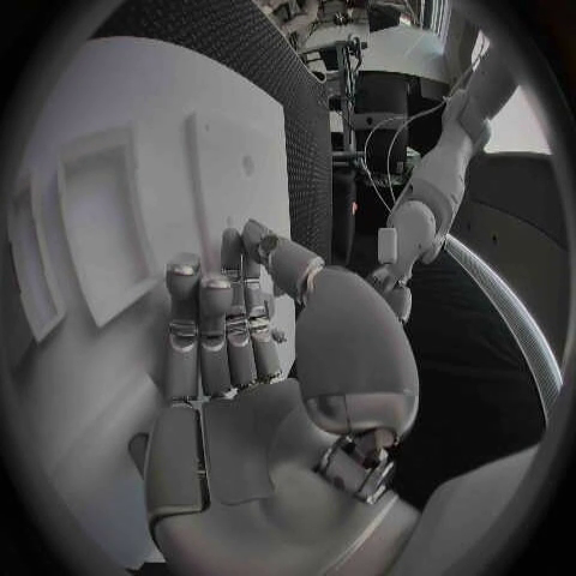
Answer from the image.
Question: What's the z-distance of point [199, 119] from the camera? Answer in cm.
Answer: 8.1 centimeters

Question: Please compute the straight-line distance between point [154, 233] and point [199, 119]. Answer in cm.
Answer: 7.2 centimeters

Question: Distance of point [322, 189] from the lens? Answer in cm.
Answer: 41.5 centimeters

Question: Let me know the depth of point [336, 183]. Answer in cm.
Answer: 110.1 centimeters

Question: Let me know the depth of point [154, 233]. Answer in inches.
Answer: 2.9 inches

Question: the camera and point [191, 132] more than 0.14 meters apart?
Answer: No

